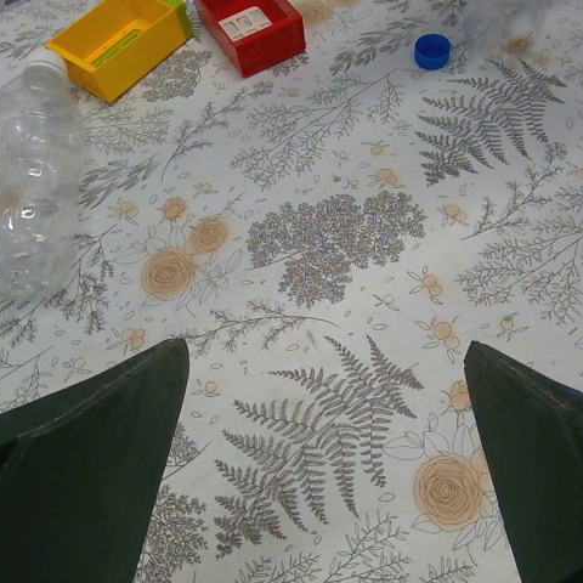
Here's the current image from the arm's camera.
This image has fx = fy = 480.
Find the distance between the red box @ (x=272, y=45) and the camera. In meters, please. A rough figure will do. 0.40
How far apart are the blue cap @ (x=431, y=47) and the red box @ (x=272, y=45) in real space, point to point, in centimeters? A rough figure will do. 14
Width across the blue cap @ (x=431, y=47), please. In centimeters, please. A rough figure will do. 3
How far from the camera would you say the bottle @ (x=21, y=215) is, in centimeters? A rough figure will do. 37
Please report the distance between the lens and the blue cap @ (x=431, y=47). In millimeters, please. 408
